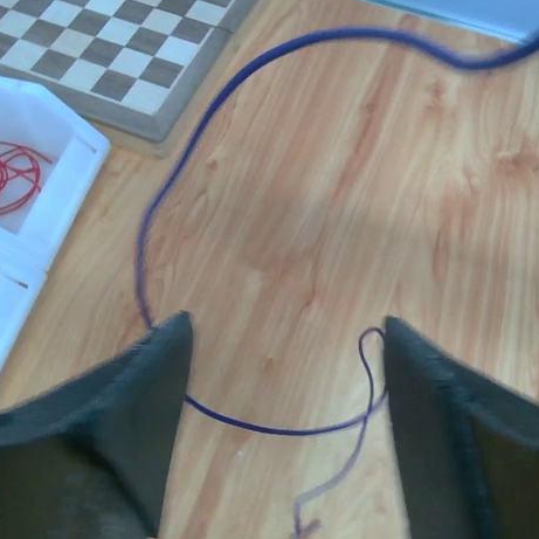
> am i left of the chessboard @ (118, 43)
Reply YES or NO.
NO.
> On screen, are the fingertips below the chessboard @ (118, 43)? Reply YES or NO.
YES.
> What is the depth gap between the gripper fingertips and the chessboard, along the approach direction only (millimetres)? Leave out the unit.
371
